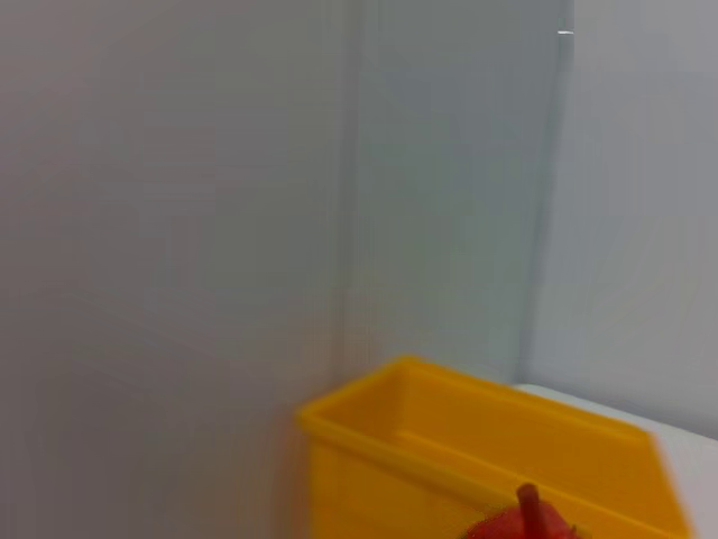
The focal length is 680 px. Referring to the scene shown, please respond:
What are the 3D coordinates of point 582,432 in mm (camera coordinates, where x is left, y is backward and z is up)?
(-155, -463, -108)

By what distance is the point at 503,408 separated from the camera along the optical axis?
492mm

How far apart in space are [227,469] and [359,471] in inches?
3.09

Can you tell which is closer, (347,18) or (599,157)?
(347,18)

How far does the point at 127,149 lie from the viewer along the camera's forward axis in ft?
0.996

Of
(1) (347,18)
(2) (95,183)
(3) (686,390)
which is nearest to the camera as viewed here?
(2) (95,183)

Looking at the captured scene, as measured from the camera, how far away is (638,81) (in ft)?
2.365

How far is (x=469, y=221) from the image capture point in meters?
0.628

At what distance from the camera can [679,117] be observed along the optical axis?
0.708 metres

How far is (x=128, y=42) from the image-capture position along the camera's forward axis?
295mm

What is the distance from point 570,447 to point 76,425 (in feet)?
1.050

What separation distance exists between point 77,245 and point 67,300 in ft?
0.078

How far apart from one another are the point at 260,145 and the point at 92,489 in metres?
0.193

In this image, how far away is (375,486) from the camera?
409 mm

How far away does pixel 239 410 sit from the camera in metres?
0.403

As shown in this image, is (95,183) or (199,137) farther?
(199,137)

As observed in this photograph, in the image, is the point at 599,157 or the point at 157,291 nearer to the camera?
the point at 157,291

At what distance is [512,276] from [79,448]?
53.9 cm

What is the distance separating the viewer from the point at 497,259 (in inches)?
27.73

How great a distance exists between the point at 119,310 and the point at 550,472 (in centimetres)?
32.0

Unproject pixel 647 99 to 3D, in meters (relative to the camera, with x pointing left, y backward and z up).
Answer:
(-0.309, -0.720, 0.181)

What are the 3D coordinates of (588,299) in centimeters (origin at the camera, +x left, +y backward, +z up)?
(-27.1, -78.7, -3.1)

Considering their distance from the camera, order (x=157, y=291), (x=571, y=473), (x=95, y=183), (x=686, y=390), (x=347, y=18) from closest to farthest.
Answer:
(x=95, y=183)
(x=157, y=291)
(x=347, y=18)
(x=571, y=473)
(x=686, y=390)
